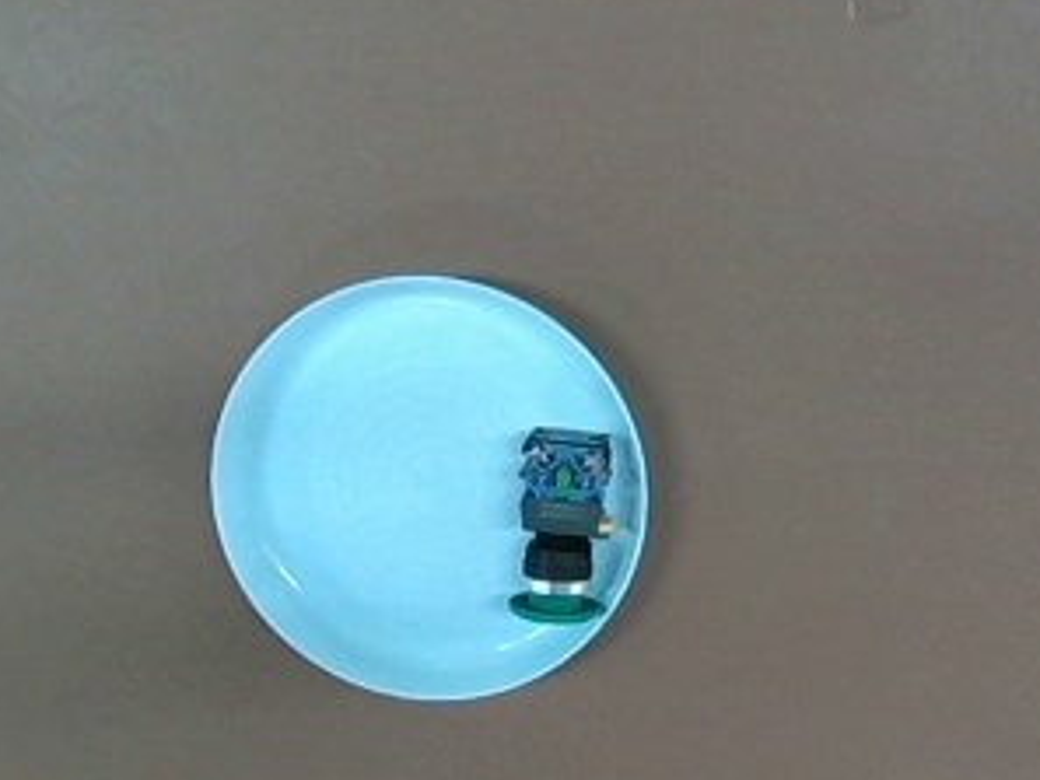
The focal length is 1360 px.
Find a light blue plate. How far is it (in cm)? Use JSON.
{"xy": [376, 417], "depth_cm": 58.1}
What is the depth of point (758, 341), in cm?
57.1
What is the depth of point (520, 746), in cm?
61.0
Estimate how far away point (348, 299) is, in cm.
55.6
